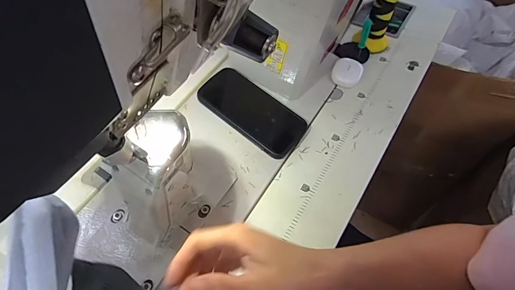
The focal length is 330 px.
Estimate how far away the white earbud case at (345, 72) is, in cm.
55.9
